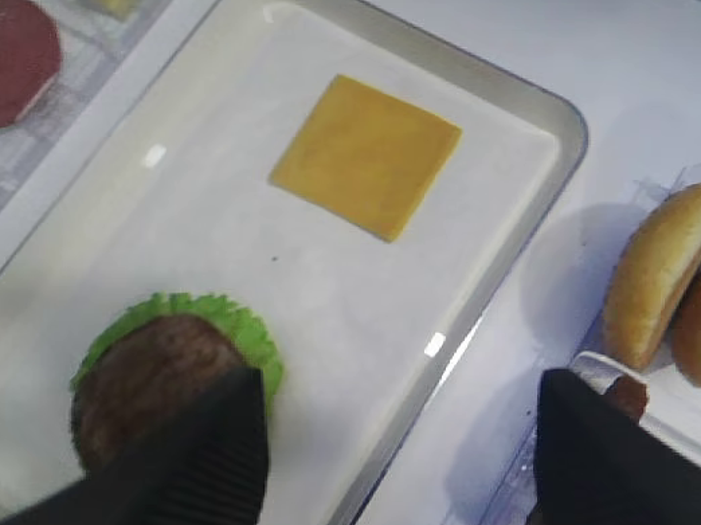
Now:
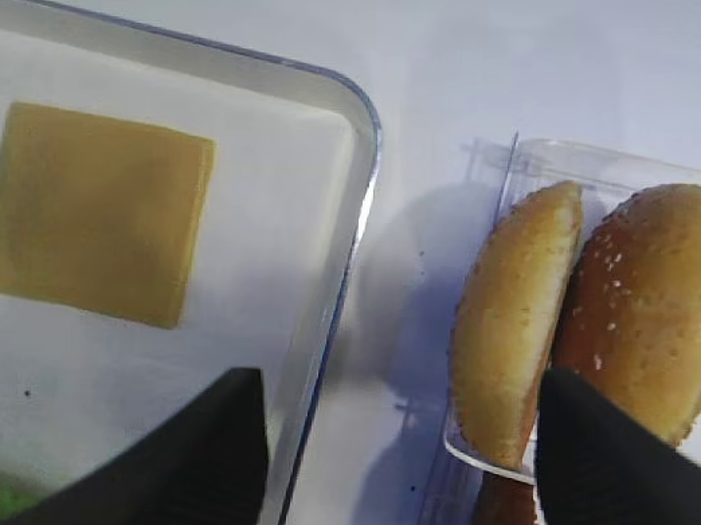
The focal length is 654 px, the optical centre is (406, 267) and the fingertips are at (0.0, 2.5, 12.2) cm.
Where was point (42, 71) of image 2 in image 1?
[362, 61]
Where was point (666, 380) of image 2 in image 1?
out of view
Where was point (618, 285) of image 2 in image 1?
out of view
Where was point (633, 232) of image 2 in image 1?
out of view
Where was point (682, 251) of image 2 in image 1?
out of view
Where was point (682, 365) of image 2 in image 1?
out of view
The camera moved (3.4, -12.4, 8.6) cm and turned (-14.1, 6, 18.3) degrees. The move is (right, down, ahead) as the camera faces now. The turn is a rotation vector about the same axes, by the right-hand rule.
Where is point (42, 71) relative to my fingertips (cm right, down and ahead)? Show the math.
In image 1: (362, 61)
Lens distortion: small
With the camera's turn undone = (362, 61) rotated by (14.1, -6, -18.3) degrees = (185, -98)
Disparity in y = -98 − 71 = -169 px
Pixels from centre = -98 − 267 = -365 px
Depth = (focal length × move down − pixels from centre × move ahead) ÷ disparity = (654 × (-12.4) − (-365) × 8.6) ÷ (-169) = (-8109.6 − (-3139)) ÷ (-169) = -4970.6 ÷ (-169) = 29.4 cm
Right of the camera ≈ -16.2 cm
Down from the camera ≈ -8.7 cm
From the fingertips = (right, down, depth) − fingertips = (-16.2, -8.7, 29.4) − (0.0, 2.5, 12.2) = (-16.2, -11.2, 17.2) cm
Is that point where the fingertips would close? no
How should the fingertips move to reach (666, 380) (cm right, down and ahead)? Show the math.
In image 1: out of view, so can't triangulate
Estimated depth ≈ 17.5 cm
Right of the camera = (x − centre x) × depth ÷ focal length = (666 − 406) × 17.5 ÷ 654 = 7.0 cm
Down from the camera = (y − centre y) × depth ÷ focal length = (380 − 267) × 17.5 ÷ 654 = 3.0 cm
From the fingertips = (right, down, depth) − fingertips = (7.0, 3.0, 17.5) − (0.0, 2.5, 12.2) = (7.0, 0.5, 5.3) cm
Is that point where the fingertips would close? no
